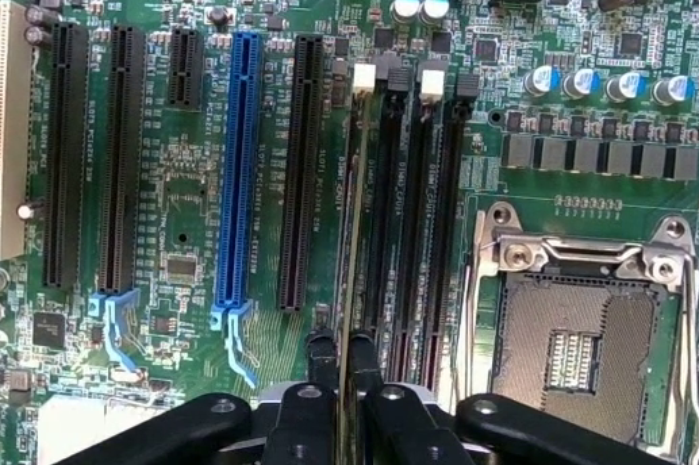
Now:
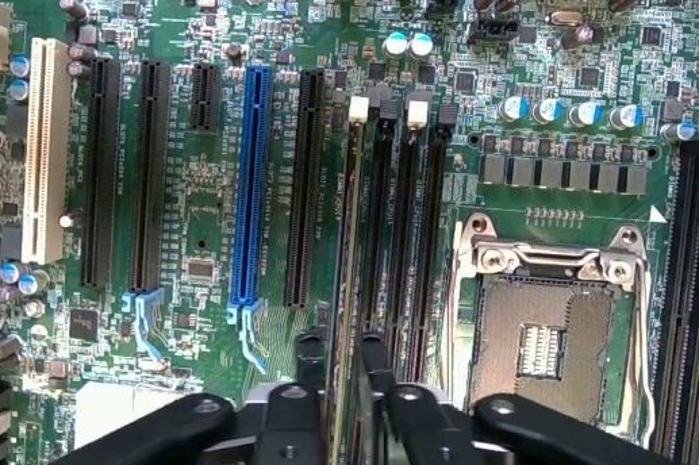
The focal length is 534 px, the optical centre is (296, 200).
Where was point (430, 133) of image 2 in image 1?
[445, 109]
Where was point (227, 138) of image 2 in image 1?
[212, 116]
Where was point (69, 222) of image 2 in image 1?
[29, 213]
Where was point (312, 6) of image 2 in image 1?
out of view
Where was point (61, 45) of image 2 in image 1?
[18, 7]
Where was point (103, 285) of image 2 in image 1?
[70, 285]
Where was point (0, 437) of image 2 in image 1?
out of view
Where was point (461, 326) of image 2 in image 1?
[480, 332]
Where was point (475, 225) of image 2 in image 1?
[496, 215]
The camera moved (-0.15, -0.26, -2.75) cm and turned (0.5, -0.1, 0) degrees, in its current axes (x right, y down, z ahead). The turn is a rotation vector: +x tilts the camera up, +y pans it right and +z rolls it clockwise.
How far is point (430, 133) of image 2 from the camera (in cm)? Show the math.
Match in image 1: (445, 109)
Lens distortion: small
Corrected for the turn = (445, 109) rotated by (-0.5, 0.1, 0) degrees = (446, 114)
Disparity in y = 114 - 133 = -19 px
Pixels from centre = 114 - 200 = -86 px
Depth = (focal length * move down - pixels from centre * move ahead) / disparity = (534 * (-0.26) - (-86) * (-2.75)) / (-19) = (-138.84 - 236.5) / (-19) = -375.34 / (-19) = 19.8 cm
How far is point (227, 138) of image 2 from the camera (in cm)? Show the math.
Match in image 1: (212, 116)
Lens distortion: small
Corrected for the turn = (212, 116) rotated by (-0.5, 0.1, 0) degrees = (213, 121)
Disparity in y = 121 - 138 = -17 px
Pixels from centre = 121 - 200 = -79 px
Depth = (focal length * move down - pixels from centre * move ahead) / disparity = (534 * (-0.26) - (-79) * (-2.75)) / (-17) = (-138.84 - 217.25) / (-17) = -356.09 / (-17) = 20.9 cm
